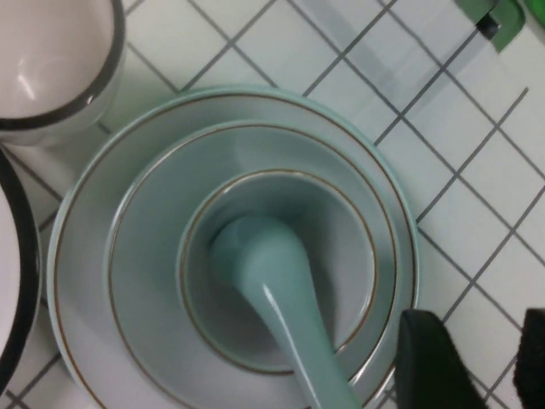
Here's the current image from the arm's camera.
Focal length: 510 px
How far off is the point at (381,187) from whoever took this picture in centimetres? 26.5 centimeters
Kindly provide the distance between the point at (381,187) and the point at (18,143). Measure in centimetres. 16.7 centimeters
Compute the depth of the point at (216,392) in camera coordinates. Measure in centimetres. 21.7 centimeters
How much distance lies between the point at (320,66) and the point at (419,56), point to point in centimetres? 6.1 centimeters
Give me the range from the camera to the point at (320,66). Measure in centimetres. 28.7 centimeters
